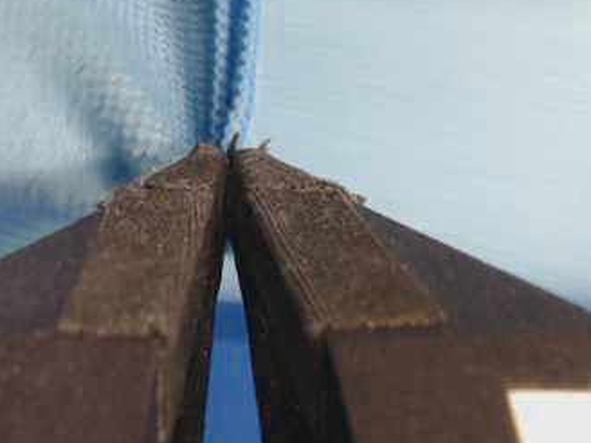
> How far is pixel column 118, row 218 from where the picture was taken?
11.1 centimetres, roughly.
> What's the range from the camera to pixel column 586, row 184?
Roughly 20.3 centimetres.
> Which one is closer up, pixel column 134, row 263 or pixel column 370, row 182?
Pixel column 134, row 263 is in front.
> What distance separates pixel column 584, row 92 from the camera?
20.4 centimetres.
> Tell me how far into the scene pixel column 334, row 171 sits, measured from the camera.
Close to 19.9 centimetres.
> Need depth of pixel column 528, row 206 from the camera.
Depth: 20.2 centimetres.
